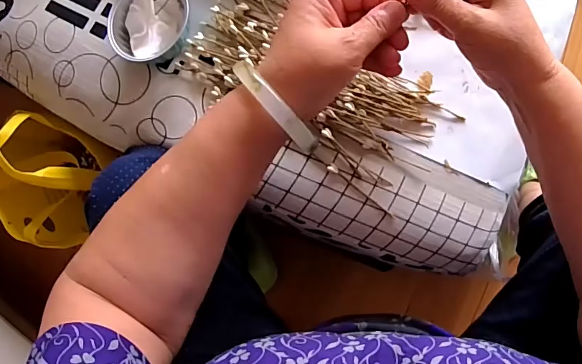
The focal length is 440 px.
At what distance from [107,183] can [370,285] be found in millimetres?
552

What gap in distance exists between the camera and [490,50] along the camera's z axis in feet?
0.824

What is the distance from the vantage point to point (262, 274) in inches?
30.12

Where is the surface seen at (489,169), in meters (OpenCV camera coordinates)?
(0.182, -0.008, 0.380)

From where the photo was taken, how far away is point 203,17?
39.2 centimetres

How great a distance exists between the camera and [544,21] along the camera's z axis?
0.384 metres

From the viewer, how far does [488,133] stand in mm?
381

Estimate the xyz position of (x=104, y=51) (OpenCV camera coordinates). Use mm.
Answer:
(-194, -118, 404)

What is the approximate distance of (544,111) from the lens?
254 mm

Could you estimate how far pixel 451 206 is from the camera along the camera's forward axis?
38.3 centimetres

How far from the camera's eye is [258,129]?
275mm

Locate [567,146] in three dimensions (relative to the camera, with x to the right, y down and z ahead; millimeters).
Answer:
(183, -18, 253)

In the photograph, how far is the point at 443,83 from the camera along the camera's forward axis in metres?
0.382

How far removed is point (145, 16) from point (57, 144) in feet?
1.333

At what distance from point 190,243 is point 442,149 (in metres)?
0.235
